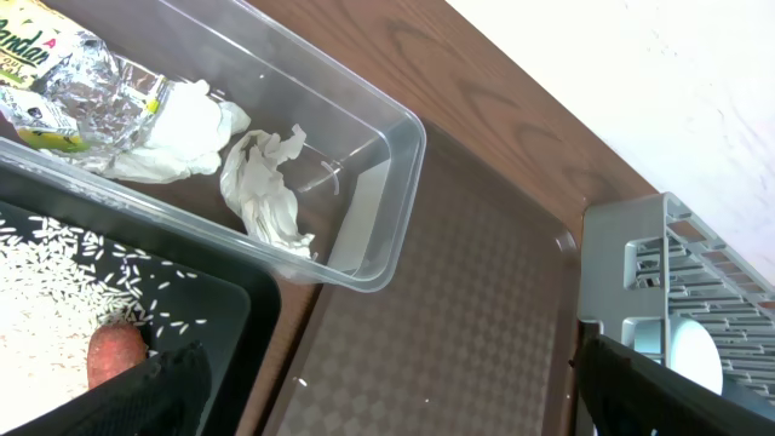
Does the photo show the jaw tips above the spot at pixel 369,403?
Yes.
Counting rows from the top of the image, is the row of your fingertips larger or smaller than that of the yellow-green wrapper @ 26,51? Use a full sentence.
The row number is larger for the fingertips.
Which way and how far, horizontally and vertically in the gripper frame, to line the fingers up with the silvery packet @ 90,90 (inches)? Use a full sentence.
The sideways and vertical offset from the gripper's axis to the silvery packet @ 90,90 is 7.0 in left and 1.5 in up.
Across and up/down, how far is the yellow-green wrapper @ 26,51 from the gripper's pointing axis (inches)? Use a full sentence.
To line the gripper up with the yellow-green wrapper @ 26,51 in its own frame, it should move 8.6 in left and 2.3 in up.
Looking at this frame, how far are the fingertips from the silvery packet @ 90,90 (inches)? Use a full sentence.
The silvery packet @ 90,90 is located 9.8 in from the end effector's fingertips.
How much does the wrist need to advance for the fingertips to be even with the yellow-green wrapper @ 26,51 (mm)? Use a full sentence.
The forward offset of the yellow-green wrapper @ 26,51 from the gripper's fingertips along the approach axis is 182 mm.
